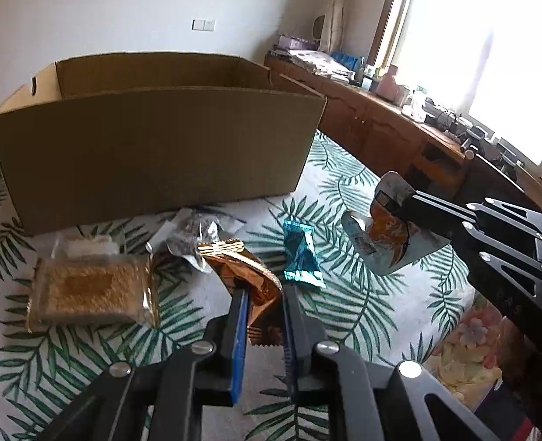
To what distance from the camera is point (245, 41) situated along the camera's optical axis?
1.83 m

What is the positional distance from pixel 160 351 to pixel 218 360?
102 mm

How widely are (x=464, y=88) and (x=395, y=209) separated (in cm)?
173.7

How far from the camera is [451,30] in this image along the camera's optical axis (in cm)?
112.4

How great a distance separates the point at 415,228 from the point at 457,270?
0.20 meters

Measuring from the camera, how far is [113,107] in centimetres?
15.4

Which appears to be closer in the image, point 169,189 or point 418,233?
point 418,233

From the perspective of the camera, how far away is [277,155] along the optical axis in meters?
0.27

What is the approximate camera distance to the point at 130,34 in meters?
1.35

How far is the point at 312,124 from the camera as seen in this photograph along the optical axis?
0.854 feet

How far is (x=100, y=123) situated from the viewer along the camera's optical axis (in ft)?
0.51

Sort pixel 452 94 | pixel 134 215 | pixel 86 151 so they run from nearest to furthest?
pixel 86 151 → pixel 134 215 → pixel 452 94

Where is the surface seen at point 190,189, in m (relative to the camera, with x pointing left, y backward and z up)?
(0.076, -0.246, 0.029)

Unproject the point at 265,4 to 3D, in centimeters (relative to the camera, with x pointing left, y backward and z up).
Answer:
(3.7, -165.3, 173.9)

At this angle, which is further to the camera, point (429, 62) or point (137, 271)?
point (429, 62)

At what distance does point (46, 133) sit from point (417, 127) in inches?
53.82

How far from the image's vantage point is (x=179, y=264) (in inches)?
8.18
